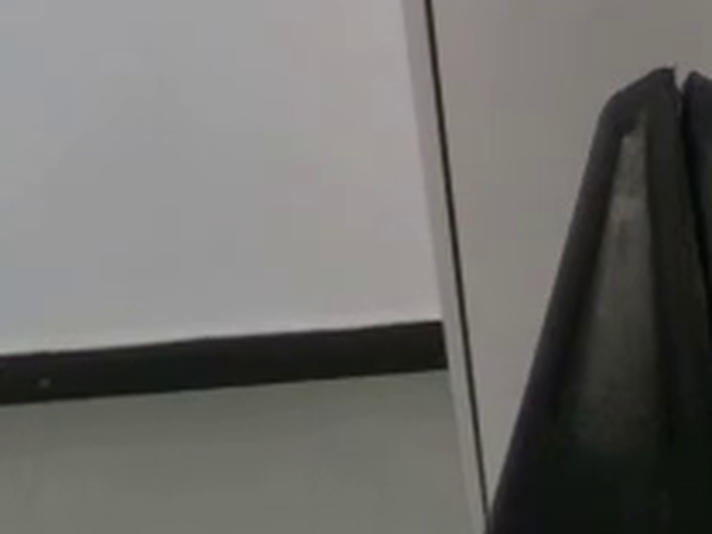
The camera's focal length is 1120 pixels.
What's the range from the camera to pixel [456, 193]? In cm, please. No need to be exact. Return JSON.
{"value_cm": 51}
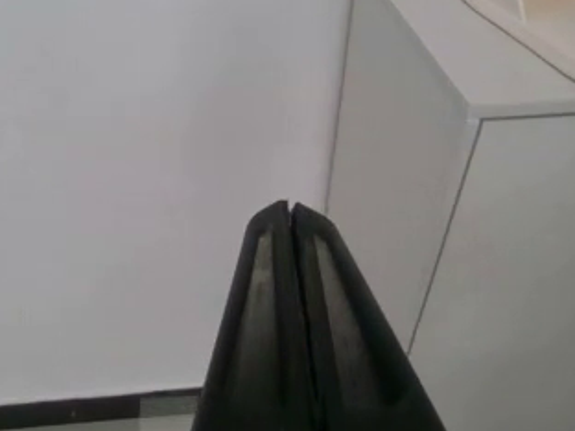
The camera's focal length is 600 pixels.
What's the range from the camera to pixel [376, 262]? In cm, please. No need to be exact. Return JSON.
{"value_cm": 55}
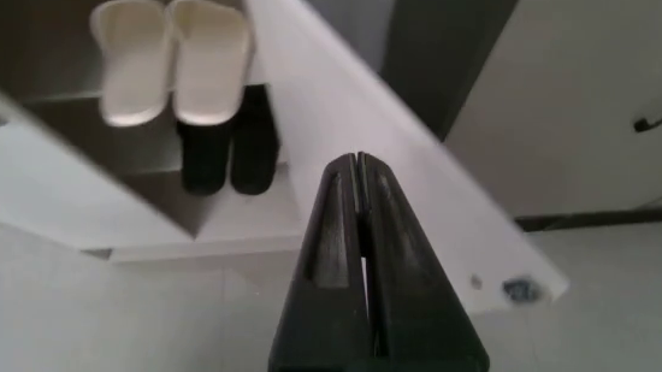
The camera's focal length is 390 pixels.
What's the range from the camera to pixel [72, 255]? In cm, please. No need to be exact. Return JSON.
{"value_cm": 104}
